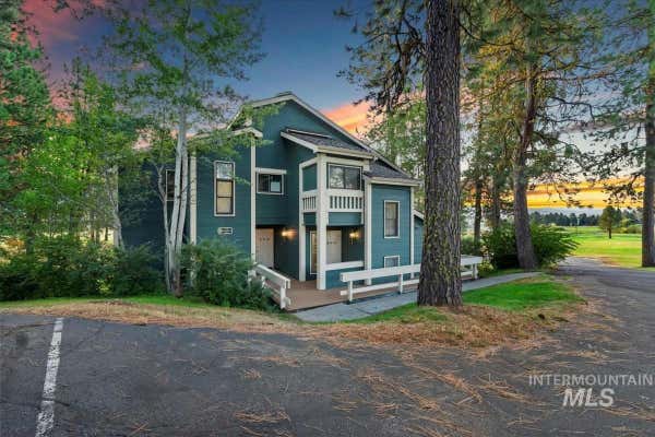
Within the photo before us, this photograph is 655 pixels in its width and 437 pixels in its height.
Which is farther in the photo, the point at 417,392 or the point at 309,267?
the point at 309,267

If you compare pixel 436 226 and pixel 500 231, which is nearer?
pixel 436 226

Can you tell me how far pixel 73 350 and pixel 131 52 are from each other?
360 inches

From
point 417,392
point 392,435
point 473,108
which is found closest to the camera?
point 392,435

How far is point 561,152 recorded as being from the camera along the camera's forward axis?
510 inches

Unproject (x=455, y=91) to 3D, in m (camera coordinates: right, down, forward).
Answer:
(2.38, -2.36, 5.45)

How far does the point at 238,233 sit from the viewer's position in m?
12.7

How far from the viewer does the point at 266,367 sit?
3.18 m

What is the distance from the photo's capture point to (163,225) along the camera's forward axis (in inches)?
485

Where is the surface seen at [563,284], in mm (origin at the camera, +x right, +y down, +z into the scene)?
(7164, 2002, 8891)

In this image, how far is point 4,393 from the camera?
8.39 ft

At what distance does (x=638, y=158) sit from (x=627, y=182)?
6.03ft

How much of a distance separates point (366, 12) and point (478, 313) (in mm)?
6671

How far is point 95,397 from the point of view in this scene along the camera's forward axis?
8.46ft

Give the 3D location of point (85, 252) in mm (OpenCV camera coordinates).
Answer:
(-7948, 1130, 9641)

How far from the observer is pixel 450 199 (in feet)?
17.6

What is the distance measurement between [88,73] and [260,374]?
1444 cm

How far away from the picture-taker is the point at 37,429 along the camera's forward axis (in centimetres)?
214

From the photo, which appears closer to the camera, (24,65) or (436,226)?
(436,226)

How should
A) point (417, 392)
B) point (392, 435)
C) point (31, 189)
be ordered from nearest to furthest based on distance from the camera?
point (392, 435), point (417, 392), point (31, 189)

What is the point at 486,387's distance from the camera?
2820 millimetres

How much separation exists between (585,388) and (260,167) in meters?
12.7

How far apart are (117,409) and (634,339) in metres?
6.36
